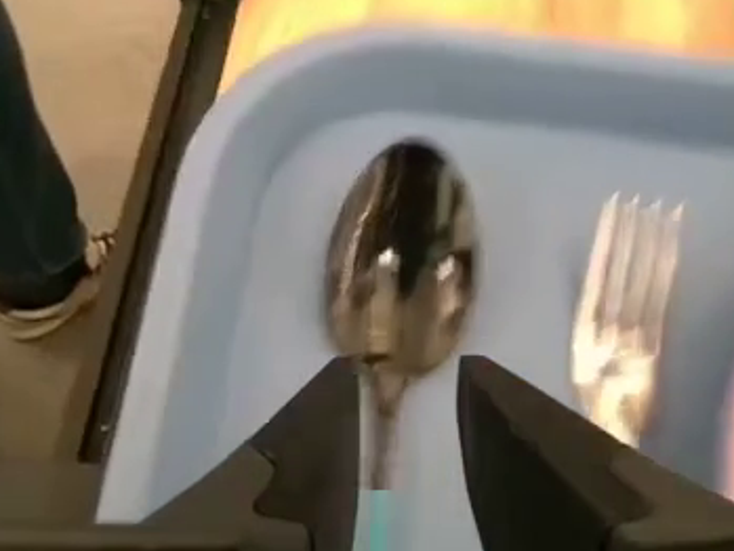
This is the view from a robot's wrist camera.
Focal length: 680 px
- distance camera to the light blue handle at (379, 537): 0.173m
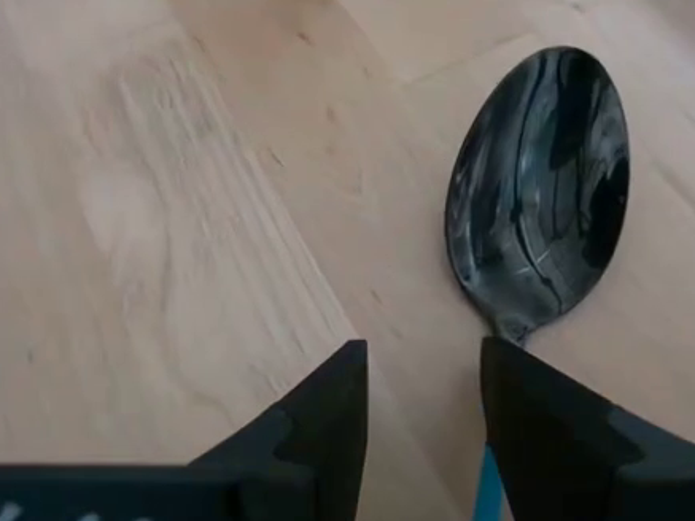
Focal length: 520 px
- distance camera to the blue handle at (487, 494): 0.095m
